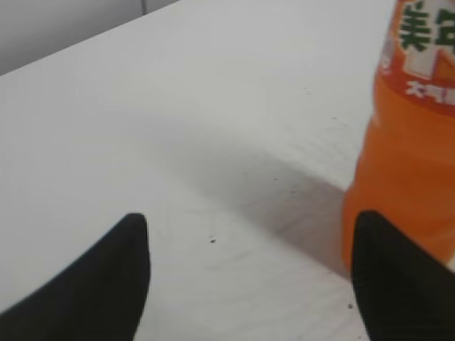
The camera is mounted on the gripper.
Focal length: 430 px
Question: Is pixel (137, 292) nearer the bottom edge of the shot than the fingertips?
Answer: yes

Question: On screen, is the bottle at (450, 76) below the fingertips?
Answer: no

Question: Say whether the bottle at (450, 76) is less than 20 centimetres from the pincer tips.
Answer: yes

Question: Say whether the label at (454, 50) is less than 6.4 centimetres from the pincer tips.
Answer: no

